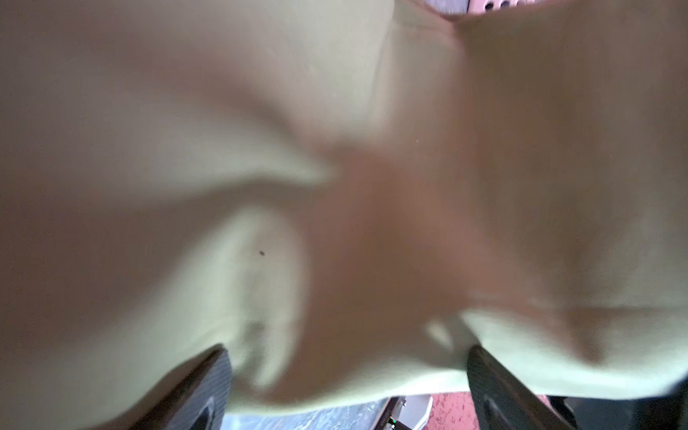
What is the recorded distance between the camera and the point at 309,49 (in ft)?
0.278

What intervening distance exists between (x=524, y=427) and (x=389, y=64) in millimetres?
122

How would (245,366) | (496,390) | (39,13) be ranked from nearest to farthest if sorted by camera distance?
1. (39,13)
2. (496,390)
3. (245,366)

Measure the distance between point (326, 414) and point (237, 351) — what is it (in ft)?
0.490

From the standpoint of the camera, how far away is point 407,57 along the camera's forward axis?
11.2 centimetres

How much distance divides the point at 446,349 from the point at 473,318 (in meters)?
0.015

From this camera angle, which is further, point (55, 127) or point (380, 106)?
point (380, 106)

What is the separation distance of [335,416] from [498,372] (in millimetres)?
195

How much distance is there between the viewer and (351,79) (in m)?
0.101

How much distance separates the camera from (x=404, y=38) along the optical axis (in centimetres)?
11.1

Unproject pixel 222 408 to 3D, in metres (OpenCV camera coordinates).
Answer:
(-0.042, 0.062, 0.092)

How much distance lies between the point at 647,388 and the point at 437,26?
0.153 m

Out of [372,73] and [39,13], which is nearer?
[39,13]

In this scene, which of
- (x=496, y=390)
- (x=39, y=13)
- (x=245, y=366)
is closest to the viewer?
(x=39, y=13)

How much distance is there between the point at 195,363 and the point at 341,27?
0.116 meters

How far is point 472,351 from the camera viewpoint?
0.093m

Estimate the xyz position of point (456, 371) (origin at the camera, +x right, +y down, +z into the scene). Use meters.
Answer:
(0.043, 0.056, 0.101)

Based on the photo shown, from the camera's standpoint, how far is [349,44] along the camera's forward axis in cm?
9.6

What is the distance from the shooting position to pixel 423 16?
0.112 meters

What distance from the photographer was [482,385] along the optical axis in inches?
3.37

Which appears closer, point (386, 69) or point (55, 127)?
point (55, 127)

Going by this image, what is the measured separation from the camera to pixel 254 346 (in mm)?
101

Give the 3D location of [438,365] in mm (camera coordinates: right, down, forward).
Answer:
(37, 55, 102)
